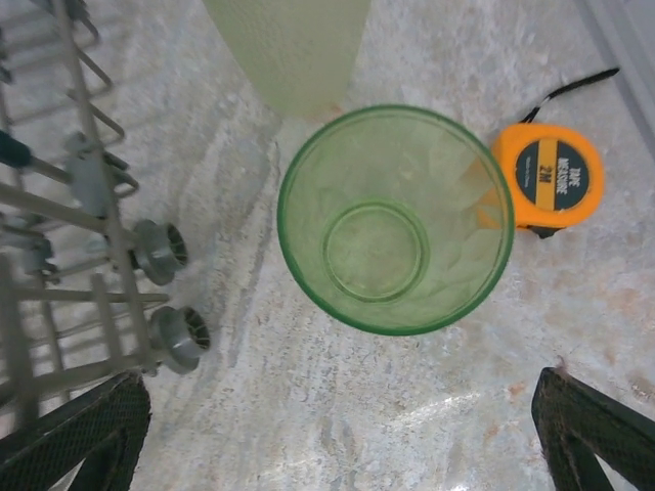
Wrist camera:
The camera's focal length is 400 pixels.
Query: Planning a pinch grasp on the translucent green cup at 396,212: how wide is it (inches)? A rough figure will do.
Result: 3
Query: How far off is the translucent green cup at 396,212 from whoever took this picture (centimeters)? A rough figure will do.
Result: 23
